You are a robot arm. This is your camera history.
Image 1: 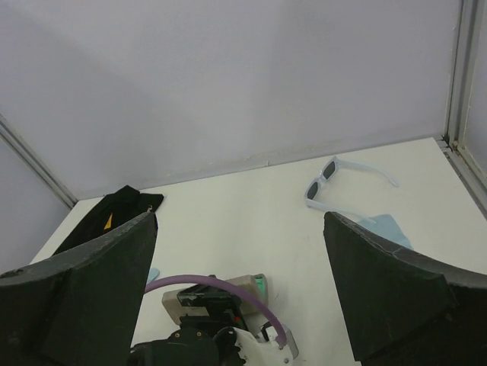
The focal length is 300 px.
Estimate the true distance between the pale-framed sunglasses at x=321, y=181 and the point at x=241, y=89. 289 millimeters
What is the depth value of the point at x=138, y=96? 759 millimeters
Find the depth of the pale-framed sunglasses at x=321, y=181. 673 millimeters
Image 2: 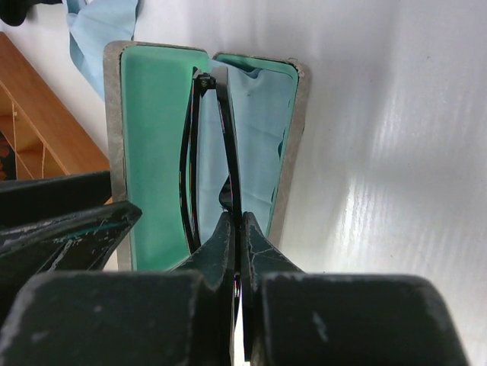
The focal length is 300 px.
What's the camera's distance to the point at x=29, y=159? 398 millimeters
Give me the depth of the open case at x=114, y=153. 165 millimeters
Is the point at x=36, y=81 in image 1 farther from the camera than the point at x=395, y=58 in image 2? yes
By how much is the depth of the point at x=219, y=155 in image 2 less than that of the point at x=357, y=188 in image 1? 428 millimeters
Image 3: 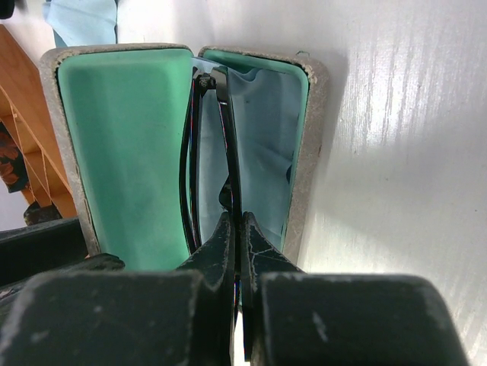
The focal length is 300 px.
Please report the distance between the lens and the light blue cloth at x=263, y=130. 148 millimeters
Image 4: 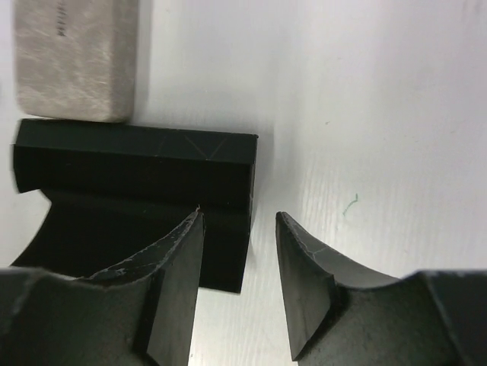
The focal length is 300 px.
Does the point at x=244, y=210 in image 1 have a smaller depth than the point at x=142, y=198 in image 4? no
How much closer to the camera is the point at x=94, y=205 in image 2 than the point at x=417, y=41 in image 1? 411 millimeters
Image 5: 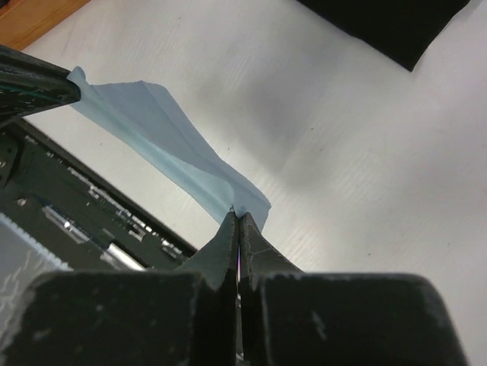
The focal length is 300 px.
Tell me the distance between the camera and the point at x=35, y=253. 385 millimeters
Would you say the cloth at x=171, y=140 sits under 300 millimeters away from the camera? yes
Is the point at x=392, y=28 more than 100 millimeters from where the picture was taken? yes
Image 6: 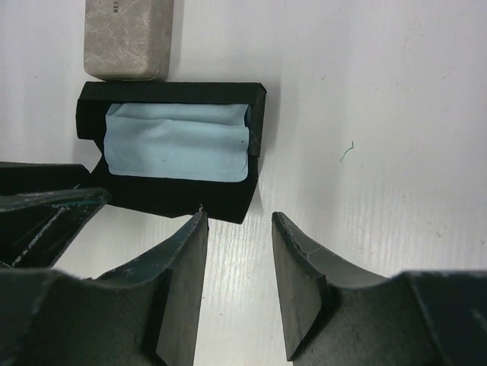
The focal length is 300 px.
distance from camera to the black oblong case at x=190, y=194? 242 millimeters
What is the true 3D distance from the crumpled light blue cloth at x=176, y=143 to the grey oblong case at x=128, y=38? 90 millimeters
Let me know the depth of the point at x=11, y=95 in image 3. 333 millimeters
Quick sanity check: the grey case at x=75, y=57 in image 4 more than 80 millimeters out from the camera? yes
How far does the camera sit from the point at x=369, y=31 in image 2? 145 millimeters
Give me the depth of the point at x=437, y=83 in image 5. 240 millimeters
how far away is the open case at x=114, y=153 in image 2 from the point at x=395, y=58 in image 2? 153 millimeters
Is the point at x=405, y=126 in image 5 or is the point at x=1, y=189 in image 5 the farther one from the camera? the point at x=1, y=189 in image 5
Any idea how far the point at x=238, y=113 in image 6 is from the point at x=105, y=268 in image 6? 201 millimeters
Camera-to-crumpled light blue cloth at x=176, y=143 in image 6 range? 258 millimeters
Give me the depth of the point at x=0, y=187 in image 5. 372 millimeters
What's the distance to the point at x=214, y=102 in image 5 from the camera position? 291 millimeters
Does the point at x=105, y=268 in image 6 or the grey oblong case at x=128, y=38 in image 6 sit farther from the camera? the point at x=105, y=268 in image 6
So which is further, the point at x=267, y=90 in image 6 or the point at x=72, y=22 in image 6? the point at x=72, y=22 in image 6
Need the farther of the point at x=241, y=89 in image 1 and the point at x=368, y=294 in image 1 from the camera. the point at x=241, y=89 in image 1
